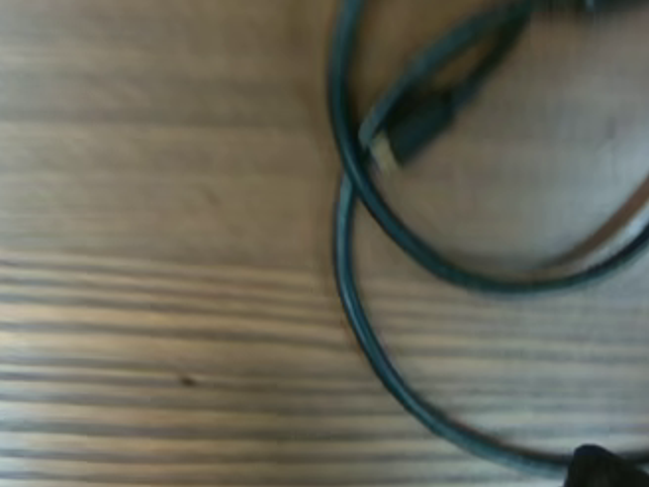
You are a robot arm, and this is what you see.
Query: How far away from the viewer does point column 624, row 97 sit?
Result: 20.5 centimeters.
Query: How far away from the viewer does point column 444, row 72 sit?
Result: 18.9 centimeters.
Query: How far away from the viewer does point column 426, row 345 sit?
Result: 20.6 centimeters.
Query: How far away from the viewer does point column 646, row 442 sit?
Result: 23.4 centimeters.
Query: How far away from the viewer does point column 361, row 333 sit?
Result: 19.5 centimeters.
Query: How far away from the viewer does point column 584, row 149 sit?
Result: 20.5 centimeters.
Query: What's the depth of point column 56, row 484 in this frame?
Result: 18.7 centimeters.
Query: Any idea how far point column 444, row 72 is from point column 361, row 333?
Result: 8.1 centimeters.
